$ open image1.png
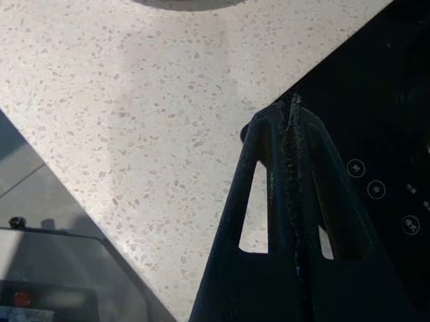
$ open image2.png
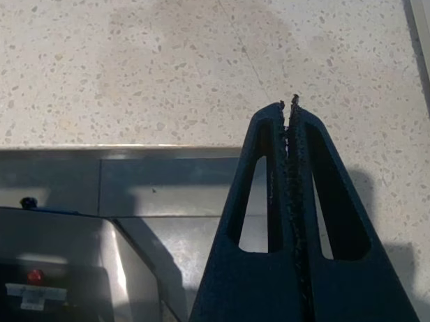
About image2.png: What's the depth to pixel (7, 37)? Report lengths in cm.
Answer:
30.1
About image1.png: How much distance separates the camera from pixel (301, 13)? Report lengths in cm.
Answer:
31.0
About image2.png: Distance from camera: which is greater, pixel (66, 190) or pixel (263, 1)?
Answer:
pixel (66, 190)
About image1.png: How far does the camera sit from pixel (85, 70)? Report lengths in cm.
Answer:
29.8
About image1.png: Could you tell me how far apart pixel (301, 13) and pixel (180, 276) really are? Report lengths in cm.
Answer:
19.4
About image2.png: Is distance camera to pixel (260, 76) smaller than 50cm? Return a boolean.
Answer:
True
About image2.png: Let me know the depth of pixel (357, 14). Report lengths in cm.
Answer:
30.0
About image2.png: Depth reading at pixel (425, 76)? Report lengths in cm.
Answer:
29.2
